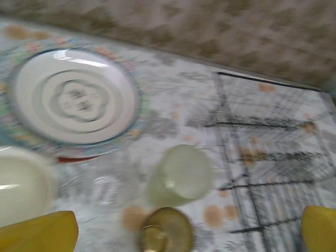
[INFO] sideways move to the plate near (73, 103): Left: 7.5 inches.
[INFO] forward reach from the jaw tips to the plate near (73, 103): 11.7 inches.
